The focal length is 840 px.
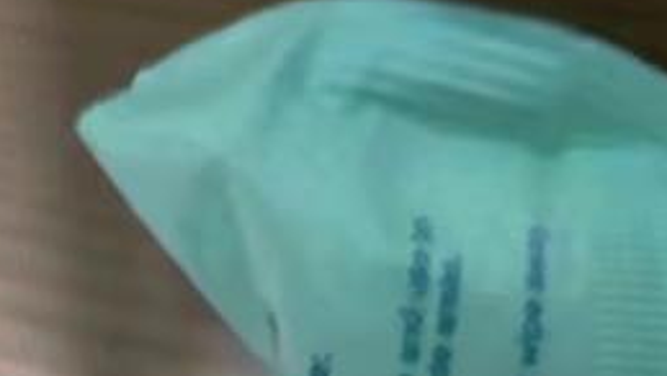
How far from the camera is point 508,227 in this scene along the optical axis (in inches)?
2.35

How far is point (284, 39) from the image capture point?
7.0cm

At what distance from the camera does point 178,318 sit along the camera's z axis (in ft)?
0.356

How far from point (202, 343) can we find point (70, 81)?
0.118 ft

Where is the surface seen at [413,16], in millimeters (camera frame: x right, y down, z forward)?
(7, -14, 68)

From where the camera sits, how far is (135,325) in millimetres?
110

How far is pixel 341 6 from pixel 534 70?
17 millimetres

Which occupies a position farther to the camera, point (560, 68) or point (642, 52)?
point (642, 52)

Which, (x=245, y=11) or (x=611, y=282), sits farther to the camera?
(x=245, y=11)

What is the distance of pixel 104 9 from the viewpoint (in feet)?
0.324

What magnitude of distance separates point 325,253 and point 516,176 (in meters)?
0.016

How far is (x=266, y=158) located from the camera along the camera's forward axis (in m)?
0.065

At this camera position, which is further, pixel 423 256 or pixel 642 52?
pixel 642 52

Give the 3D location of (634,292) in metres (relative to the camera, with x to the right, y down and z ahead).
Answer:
(0.022, 0.007, 0.057)

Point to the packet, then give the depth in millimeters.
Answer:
[506, 282], 57 millimeters

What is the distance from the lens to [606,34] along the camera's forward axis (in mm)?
86

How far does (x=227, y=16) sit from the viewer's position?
96 mm
